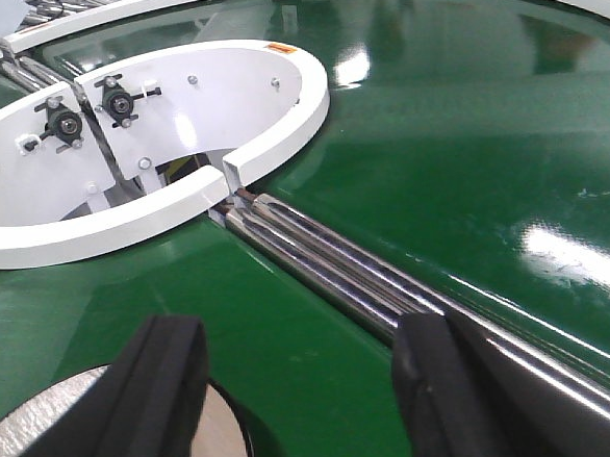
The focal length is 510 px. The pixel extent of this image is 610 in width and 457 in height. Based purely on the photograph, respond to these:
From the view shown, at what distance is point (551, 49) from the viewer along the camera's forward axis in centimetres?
81.9

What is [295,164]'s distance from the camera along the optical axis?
688mm

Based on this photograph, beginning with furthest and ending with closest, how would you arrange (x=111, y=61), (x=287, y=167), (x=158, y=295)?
(x=111, y=61)
(x=287, y=167)
(x=158, y=295)

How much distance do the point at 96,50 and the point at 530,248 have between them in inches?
44.44

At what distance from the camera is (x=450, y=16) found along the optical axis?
100.8 centimetres

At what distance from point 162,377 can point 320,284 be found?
418mm

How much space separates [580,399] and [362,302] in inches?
7.31

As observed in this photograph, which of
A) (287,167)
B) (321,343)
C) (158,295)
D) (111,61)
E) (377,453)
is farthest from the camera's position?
(111,61)

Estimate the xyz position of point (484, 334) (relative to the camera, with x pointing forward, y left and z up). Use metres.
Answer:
(0.434, -0.148, -0.088)

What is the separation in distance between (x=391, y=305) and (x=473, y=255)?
0.328ft

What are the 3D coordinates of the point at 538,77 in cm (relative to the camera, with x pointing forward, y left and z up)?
(75.8, -34.0, 22.1)

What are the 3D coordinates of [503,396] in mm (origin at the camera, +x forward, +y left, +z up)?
(89, -33, -28)

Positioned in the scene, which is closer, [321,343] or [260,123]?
[321,343]

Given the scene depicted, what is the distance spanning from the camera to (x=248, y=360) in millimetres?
449

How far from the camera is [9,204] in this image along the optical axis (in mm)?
879

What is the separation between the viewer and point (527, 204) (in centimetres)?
54.8

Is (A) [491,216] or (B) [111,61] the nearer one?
(A) [491,216]

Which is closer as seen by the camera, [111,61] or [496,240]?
[496,240]

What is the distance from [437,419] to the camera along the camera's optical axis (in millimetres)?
91

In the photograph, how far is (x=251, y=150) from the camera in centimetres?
65.5

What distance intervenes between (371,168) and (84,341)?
0.381 metres

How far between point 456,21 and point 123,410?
1037 mm

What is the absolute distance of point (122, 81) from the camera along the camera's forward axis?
3.303ft
